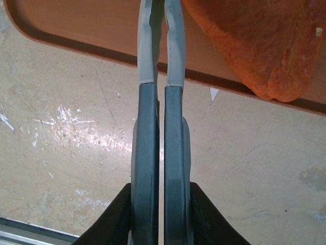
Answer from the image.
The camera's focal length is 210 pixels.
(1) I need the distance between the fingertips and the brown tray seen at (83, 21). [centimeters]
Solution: About 18.0 centimetres.
